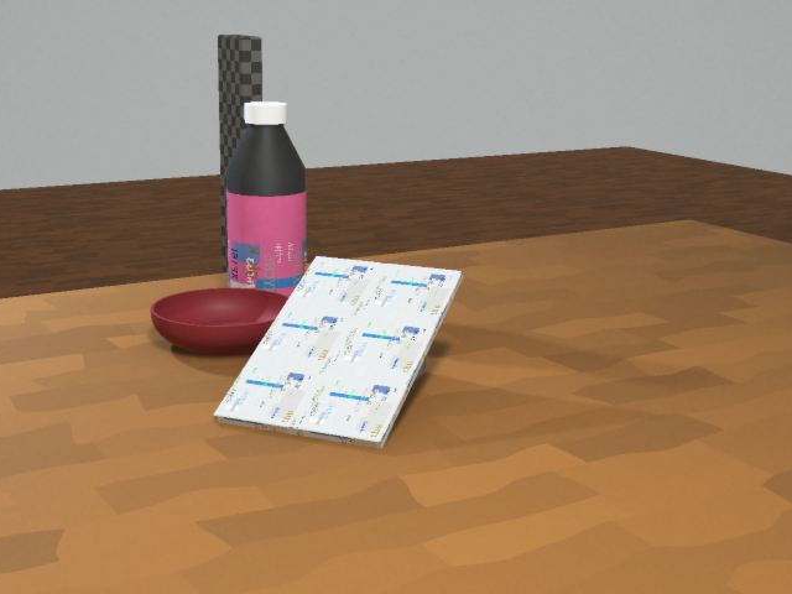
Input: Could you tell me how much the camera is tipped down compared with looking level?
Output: 15°
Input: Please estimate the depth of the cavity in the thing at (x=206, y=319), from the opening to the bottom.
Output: 20 mm
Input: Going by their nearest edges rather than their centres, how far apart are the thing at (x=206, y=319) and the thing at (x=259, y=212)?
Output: 7 mm
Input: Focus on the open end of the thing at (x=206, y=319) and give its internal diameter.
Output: 94 mm
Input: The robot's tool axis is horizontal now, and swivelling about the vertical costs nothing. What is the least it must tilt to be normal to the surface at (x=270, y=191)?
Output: 0°
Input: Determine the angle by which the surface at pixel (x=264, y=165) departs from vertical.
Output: 28°
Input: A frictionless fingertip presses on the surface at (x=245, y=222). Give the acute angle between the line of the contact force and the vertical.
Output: 90°
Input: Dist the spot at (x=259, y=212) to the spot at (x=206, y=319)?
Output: 85 mm
